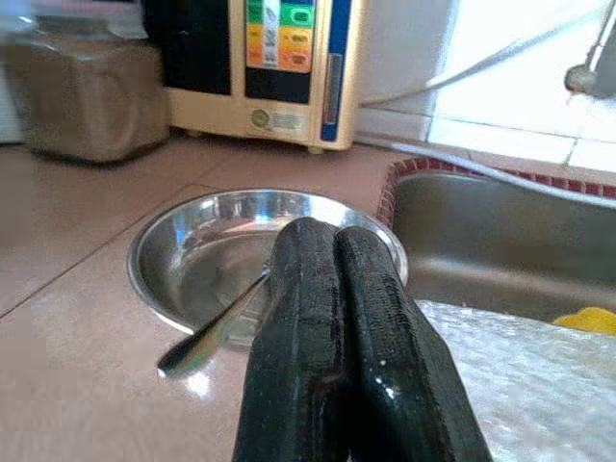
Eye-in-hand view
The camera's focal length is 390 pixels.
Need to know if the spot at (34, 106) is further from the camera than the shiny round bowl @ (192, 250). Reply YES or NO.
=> YES.
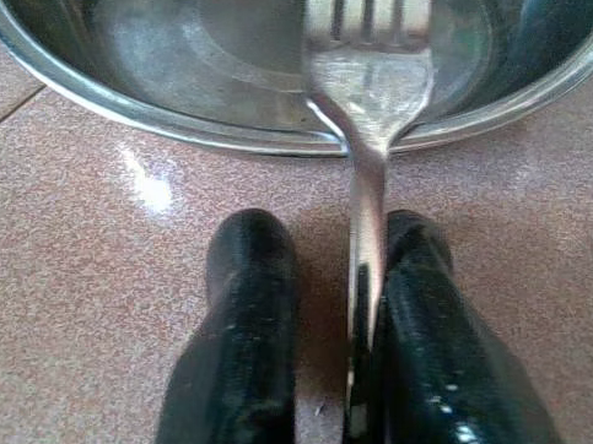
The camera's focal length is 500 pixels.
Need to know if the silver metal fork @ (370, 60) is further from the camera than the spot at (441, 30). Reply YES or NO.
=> NO.
